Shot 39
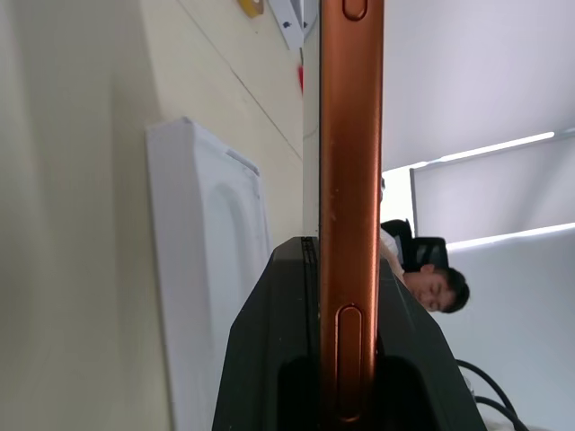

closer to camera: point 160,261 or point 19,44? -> Point 19,44 is closer to the camera.
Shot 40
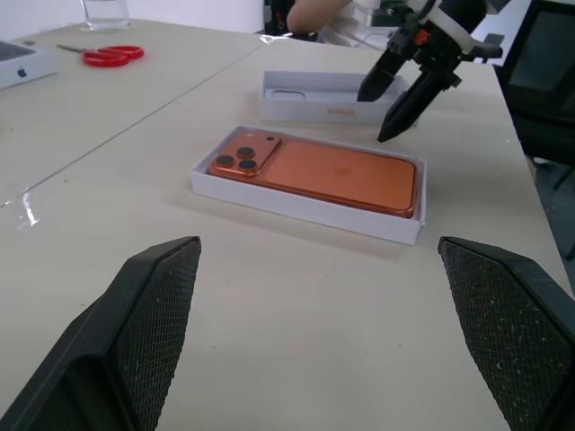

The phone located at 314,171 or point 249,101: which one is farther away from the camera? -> point 249,101
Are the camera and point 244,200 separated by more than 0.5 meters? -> nope
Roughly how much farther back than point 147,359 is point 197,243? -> Estimated 0.034 meters.
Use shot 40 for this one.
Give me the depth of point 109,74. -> Point 109,74 sits about 0.496 meters away.
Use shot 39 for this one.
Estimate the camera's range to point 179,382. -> Estimated at 0.166 meters.
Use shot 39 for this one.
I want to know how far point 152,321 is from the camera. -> Around 0.161 meters.
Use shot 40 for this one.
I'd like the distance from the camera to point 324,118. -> I'd say 0.395 meters.
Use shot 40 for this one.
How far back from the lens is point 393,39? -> I'd say 0.322 meters.
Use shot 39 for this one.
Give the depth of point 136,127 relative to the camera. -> That's 0.182 meters.
